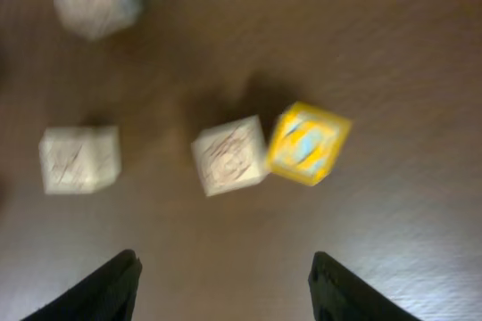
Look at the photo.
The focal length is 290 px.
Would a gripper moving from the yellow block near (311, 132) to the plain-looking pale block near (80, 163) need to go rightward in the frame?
no

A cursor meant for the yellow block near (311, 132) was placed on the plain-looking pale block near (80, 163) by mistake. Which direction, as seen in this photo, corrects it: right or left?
right

